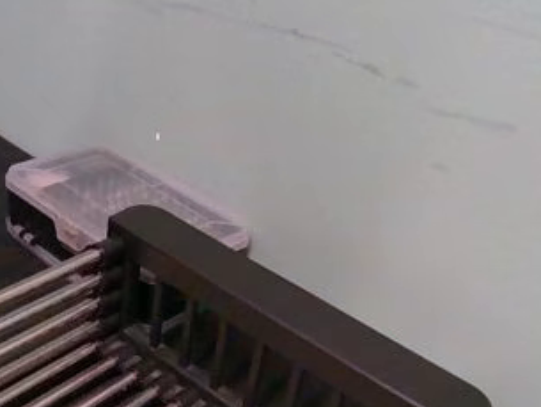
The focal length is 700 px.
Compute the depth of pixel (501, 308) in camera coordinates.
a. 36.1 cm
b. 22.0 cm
a
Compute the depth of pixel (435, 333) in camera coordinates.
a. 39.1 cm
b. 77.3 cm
a
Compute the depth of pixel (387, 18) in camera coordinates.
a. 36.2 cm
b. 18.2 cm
a
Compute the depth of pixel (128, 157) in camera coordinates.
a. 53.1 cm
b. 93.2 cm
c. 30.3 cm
a
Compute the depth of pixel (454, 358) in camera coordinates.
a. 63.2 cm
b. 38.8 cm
b
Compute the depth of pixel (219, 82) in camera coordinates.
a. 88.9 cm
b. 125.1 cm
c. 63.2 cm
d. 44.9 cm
d
